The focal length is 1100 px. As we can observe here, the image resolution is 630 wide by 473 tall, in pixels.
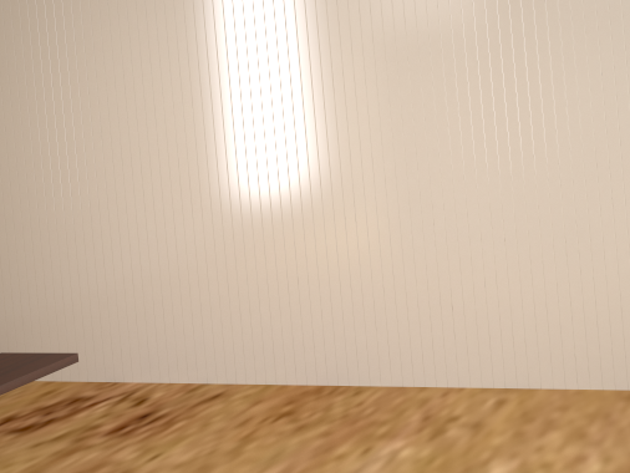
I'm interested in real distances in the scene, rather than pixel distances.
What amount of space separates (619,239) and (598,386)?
2.00 ft

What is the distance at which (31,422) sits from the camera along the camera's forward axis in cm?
494

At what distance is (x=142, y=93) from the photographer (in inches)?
204

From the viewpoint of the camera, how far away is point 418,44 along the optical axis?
4584 millimetres

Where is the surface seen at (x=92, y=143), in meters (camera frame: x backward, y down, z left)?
(-5.34, -0.45, 1.06)

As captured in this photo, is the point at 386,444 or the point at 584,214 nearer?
the point at 386,444

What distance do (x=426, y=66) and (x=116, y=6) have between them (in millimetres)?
1565

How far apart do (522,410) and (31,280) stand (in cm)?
257

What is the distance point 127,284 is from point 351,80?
1.51m

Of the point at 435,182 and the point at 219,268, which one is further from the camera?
the point at 219,268

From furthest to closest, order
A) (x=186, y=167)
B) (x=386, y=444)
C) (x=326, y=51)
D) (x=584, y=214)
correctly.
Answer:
(x=186, y=167), (x=326, y=51), (x=584, y=214), (x=386, y=444)

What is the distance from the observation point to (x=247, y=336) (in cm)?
515

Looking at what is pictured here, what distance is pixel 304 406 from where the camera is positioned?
4.73 metres

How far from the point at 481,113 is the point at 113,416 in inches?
79.7

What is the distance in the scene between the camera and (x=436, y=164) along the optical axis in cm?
464

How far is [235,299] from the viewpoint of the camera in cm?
514

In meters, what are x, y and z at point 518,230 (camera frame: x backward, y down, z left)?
(-4.54, -0.02, -0.84)

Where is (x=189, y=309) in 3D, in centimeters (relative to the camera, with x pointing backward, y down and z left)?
(-525, 33, 58)

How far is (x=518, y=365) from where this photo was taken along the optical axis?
15.2 ft

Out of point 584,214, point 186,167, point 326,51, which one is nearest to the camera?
point 584,214

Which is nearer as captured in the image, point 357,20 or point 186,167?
point 357,20

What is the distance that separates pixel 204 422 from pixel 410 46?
5.80 feet

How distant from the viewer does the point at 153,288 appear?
209 inches
